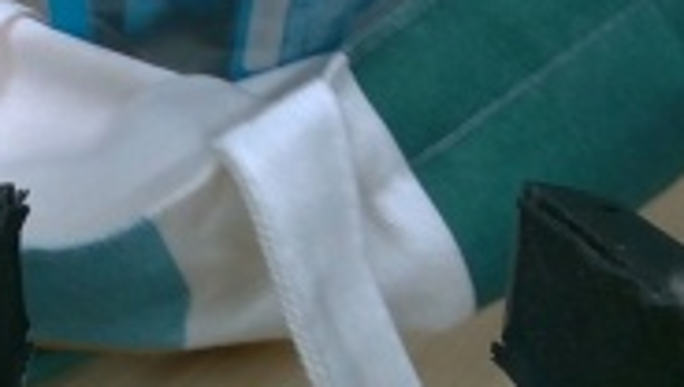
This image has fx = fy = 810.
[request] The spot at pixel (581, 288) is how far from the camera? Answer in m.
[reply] 0.088 metres
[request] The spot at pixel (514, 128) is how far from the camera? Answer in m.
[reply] 0.159 metres
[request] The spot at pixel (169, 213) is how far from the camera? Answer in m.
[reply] 0.126 metres
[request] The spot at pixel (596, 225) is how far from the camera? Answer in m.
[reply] 0.091 metres
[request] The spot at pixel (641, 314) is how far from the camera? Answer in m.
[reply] 0.080 metres
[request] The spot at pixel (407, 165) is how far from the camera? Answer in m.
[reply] 0.154 metres
